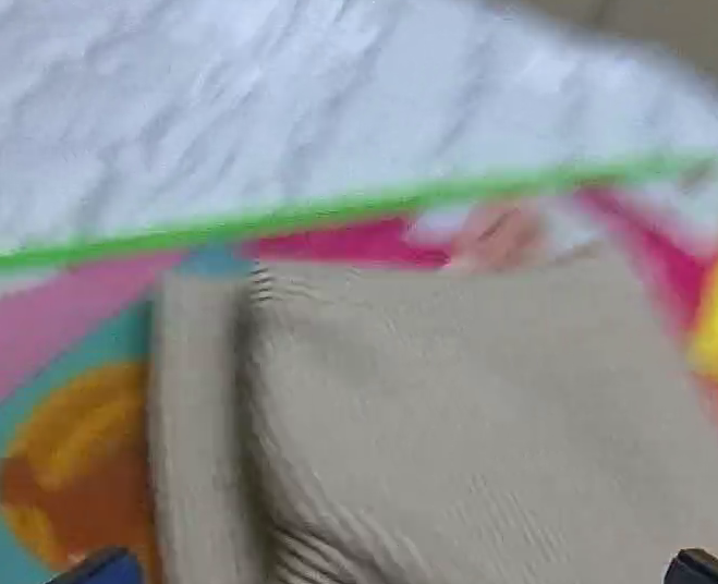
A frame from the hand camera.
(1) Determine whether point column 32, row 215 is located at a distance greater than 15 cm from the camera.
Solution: Yes.
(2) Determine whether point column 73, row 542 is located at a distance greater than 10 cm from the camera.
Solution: Yes.
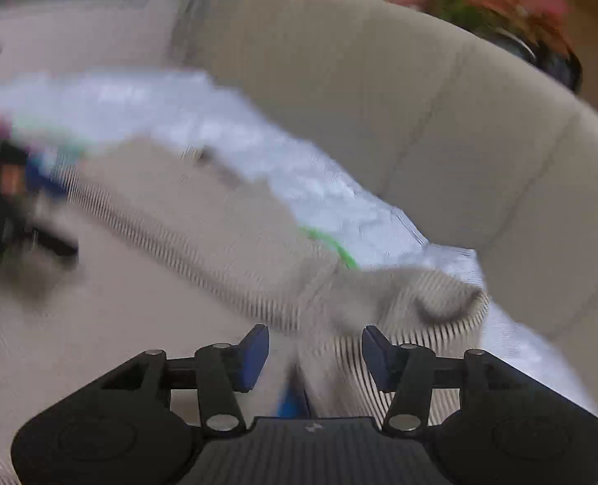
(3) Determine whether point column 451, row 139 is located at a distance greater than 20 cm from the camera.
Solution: Yes.
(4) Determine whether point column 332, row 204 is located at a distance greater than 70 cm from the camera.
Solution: No.
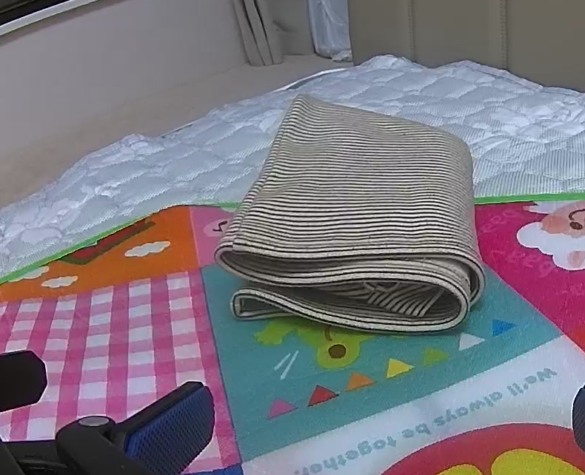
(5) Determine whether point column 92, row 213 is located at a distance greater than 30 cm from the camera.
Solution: Yes.
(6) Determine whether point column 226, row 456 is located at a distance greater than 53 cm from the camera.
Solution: No.
